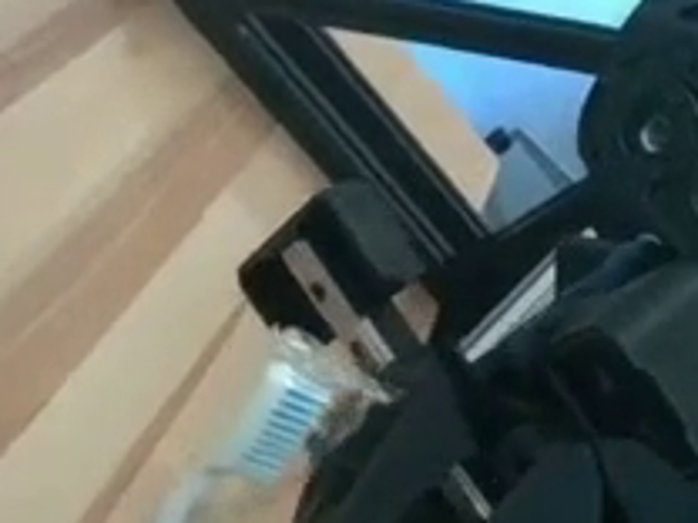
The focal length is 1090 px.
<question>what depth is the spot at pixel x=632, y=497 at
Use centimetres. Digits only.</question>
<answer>8.7</answer>
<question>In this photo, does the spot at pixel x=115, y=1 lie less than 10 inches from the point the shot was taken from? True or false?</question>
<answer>False</answer>
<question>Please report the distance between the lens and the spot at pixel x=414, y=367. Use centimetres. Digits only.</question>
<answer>29.0</answer>
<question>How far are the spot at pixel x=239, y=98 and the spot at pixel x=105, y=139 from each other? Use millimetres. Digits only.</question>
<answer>108</answer>
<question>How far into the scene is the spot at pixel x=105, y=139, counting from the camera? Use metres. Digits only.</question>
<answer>0.508</answer>
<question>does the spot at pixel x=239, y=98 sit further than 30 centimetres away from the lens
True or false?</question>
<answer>True</answer>
